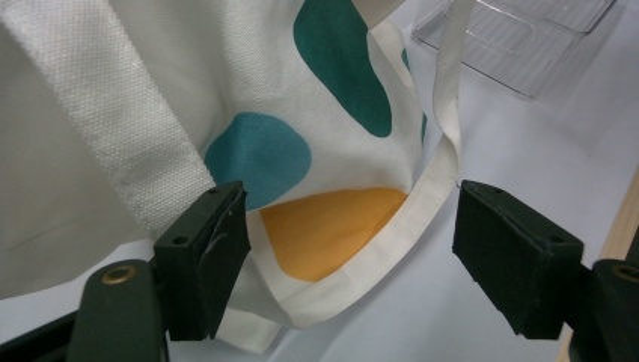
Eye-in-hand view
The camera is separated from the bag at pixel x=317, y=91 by 0.169 metres.
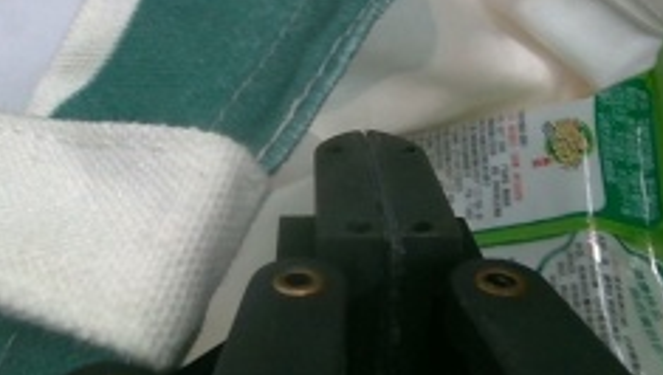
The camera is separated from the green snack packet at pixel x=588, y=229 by 0.181 metres.
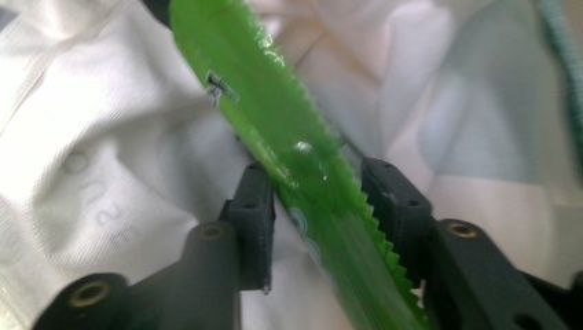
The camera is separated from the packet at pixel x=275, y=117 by 0.085 metres.
